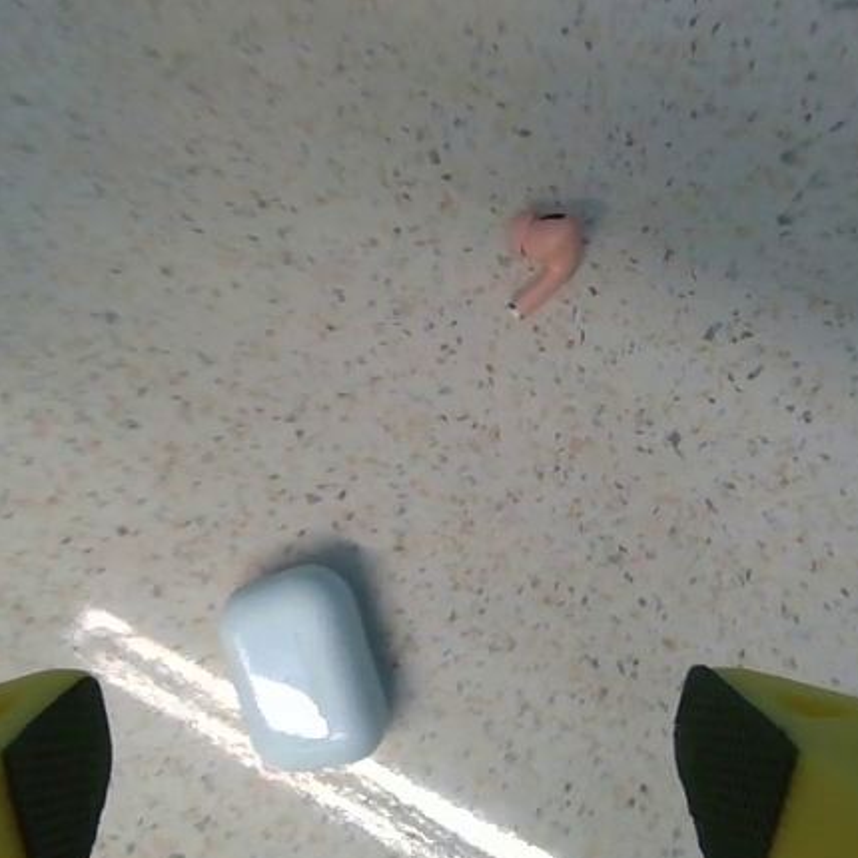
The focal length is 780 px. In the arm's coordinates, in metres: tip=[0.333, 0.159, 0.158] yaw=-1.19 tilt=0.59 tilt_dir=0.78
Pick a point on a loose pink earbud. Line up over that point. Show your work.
Loose pink earbud: pixel (545, 256)
Where the gripper would land: (512, 567)
Offset right in the picture ≈ 0.013 m
Offset up in the picture ≈ 0.089 m
Picture right, in the arm's axes = (cos(yaw), sin(yaw)) = (cos(-1.19), sin(-1.19)) = (0.372, -0.928)
Picture up, in the arm's axes = (-sin(yaw), cos(yaw)) = (0.928, 0.372)
Move = offset right * picture right + offset up * picture up = 0.013 * (0.372, -0.928) + 0.089 * (0.928, 0.372) = (0.087, 0.021) m
Goal = tip + move = (0.333, 0.159) + (0.087, 0.021) = (0.420, 0.180) m
Length of the move = sqrt(0.087^2 + 0.021^2) = 0.089 m
Already lined up (within 0.02 m)? 0.089 >= 0.02, so no
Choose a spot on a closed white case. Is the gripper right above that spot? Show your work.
Closed white case: pixel (306, 663)
Where the gripper would land: (512, 567)
Offset right in the picture ≈ -0.058 m
Offset up in the picture ≈ -0.027 m
Picture right, in the arm's axes = (cos(yaw), sin(yaw)) = (cos(-1.19), sin(-1.19)) = (0.372, -0.928)
Picture up, in the arm's axes = (-sin(yaw), cos(yaw)) = (0.928, 0.372)
Move = offset right * picture right + offset up * picture up = -0.058 * (0.372, -0.928) + (-0.027) * (0.928, 0.372) = (-0.047, 0.044) m
Goal = tip + move = (0.333, 0.159) + (-0.047, 0.044) = (0.286, 0.203) m
Length of the move = sqrt((-0.047)^2 + 0.044^2) = 0.064 m
Lined up (within 0.02 m)? 0.064 >= 0.02, so no
